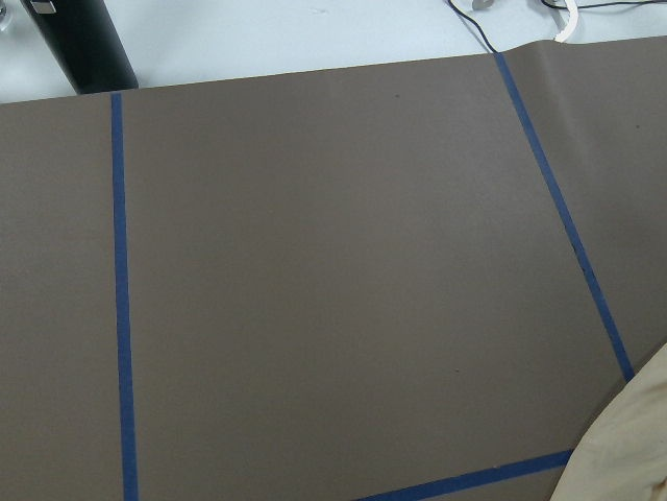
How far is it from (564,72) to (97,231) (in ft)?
1.634

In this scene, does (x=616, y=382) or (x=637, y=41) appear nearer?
(x=616, y=382)

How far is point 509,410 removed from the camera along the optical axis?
385 millimetres

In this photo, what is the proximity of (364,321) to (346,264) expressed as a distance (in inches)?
2.08

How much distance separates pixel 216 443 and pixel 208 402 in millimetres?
30

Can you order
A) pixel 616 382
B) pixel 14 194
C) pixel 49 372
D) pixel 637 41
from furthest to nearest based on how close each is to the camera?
pixel 637 41
pixel 14 194
pixel 616 382
pixel 49 372

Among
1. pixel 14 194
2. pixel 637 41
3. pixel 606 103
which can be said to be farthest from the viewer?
pixel 637 41

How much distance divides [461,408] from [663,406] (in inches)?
6.50

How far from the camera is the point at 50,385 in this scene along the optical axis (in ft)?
1.209

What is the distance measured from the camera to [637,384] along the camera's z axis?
395 millimetres

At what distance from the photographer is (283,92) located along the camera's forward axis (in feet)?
1.602

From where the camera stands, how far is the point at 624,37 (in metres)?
0.698

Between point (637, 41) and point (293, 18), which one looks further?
point (293, 18)

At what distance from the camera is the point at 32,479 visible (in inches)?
13.53

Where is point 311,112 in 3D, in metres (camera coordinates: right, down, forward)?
(-0.023, -0.140, 0.481)

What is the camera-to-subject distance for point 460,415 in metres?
0.381

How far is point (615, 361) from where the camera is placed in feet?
1.335

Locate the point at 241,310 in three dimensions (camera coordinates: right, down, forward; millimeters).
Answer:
(-77, 47, 401)

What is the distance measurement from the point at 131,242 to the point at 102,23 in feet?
0.814

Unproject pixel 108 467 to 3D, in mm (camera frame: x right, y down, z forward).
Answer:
(-163, 155, 350)

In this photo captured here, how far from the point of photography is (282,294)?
0.408 metres

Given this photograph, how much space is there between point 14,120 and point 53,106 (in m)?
0.037

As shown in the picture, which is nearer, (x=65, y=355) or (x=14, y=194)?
(x=65, y=355)
